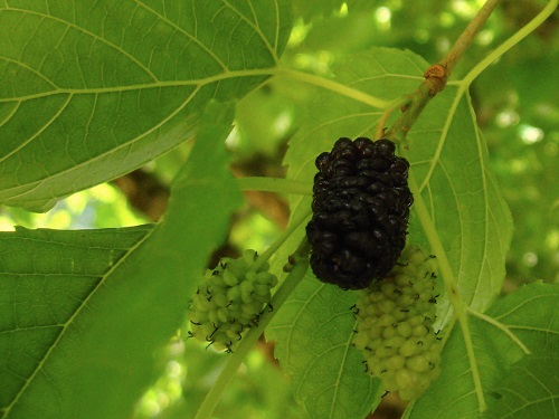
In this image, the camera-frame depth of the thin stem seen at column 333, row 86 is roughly 187mm.
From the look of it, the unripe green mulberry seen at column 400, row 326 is 148mm from the camera.
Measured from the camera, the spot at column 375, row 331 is 150mm away.
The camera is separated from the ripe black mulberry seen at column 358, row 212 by 144mm.
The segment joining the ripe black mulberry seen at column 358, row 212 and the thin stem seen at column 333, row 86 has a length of 49mm.
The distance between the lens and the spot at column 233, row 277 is 147mm.
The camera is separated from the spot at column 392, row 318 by 149mm.
